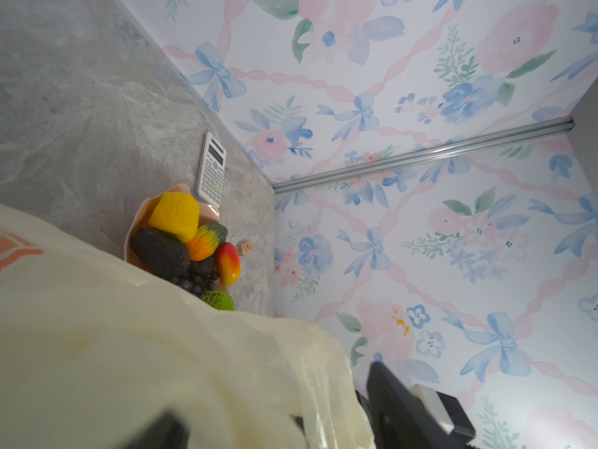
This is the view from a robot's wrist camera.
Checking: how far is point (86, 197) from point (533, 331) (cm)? 101
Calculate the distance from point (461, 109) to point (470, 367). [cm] 67
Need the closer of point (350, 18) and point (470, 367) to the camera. point (350, 18)
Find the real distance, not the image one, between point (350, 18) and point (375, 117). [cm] 29
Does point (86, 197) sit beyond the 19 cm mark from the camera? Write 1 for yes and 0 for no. 1
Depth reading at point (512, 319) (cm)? 70
